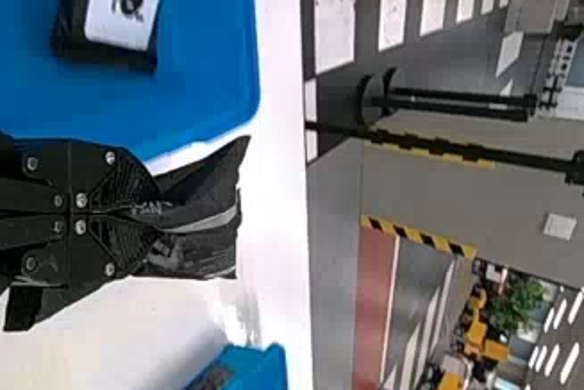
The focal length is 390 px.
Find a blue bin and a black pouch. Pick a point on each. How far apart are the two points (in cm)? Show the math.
Blue bin: pixel (240, 380), depth ≈ 46.8 cm
Black pouch: pixel (106, 29), depth ≈ 26.9 cm
Offset across the image ≈ 34.0 cm
Depth offset = 46.8 − 26.9 = 19.9 cm
Distance = √(offset across the image² + depth offset²) = √(34.0² + 19.9²) = 39.4 cm
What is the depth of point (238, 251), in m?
0.509
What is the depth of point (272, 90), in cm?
48.0
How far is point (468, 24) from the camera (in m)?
3.884
